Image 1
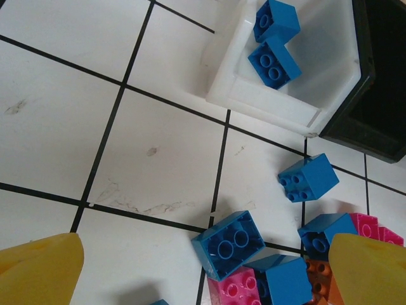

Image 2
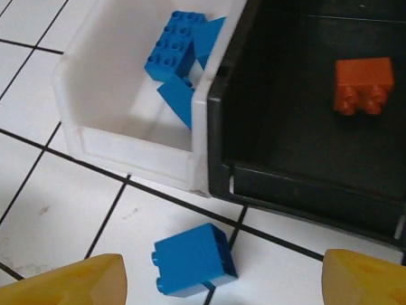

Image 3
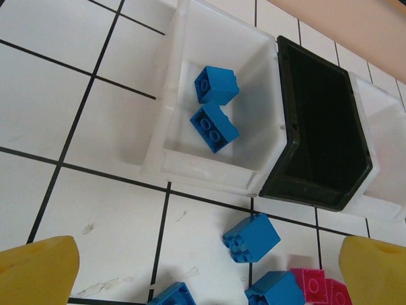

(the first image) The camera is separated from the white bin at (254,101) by 211 mm.
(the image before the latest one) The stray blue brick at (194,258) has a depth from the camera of 211 mm.
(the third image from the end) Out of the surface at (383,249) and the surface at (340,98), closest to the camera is the surface at (383,249).
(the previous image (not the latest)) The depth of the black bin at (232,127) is 206 mm.
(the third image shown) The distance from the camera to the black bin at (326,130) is 352 mm.
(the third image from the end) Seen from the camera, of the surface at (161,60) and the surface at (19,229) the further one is the surface at (161,60).
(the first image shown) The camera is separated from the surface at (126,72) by 213 mm.
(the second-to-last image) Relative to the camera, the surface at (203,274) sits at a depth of 206 mm.
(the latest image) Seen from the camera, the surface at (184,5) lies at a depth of 255 mm.
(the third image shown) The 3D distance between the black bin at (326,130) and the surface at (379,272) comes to 308 mm.
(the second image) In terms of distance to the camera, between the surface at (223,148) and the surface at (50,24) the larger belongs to the surface at (50,24).
